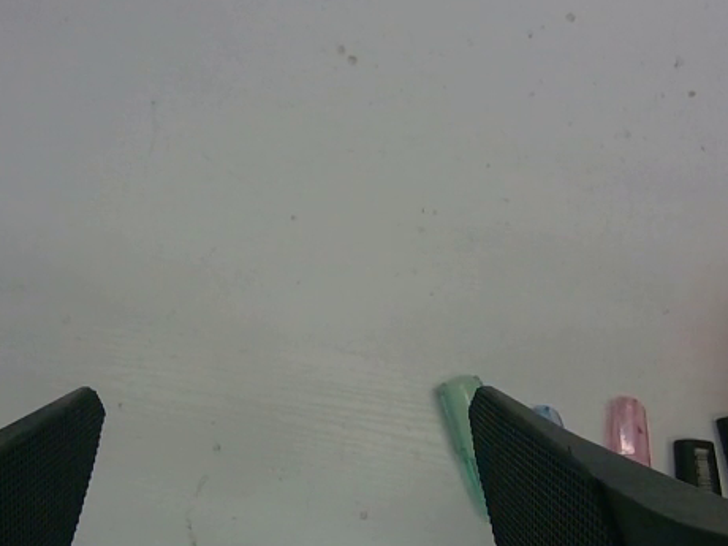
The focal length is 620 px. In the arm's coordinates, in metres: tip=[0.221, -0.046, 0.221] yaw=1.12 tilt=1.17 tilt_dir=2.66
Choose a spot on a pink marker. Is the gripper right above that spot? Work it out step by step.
Pink marker: at (627, 415)
Where the gripper would land: (261, 495)
Gap right in the image ≈ 0.223 m
Gap up in the image ≈ 0.049 m
Image right, in the arm's axes = (cos(yaw), sin(yaw)) = (cos(1.12), sin(1.12)) = (0.436, 0.900)
Image up, in the arm's axes = (-sin(yaw), cos(yaw)) = (-0.900, 0.436)
Move = gap right * image right + gap up * image up = 0.223 * (0.436, 0.900) + 0.049 * (-0.900, 0.436) = (0.053, 0.222) m
New position = tip + move = (0.221, -0.046) + (0.053, 0.222) = (0.274, 0.176) m
Distance to move = sqrt(0.053^2 + 0.222^2) = 0.228 m
Lined up (within 0.02 m)? 0.228 >= 0.02, so no
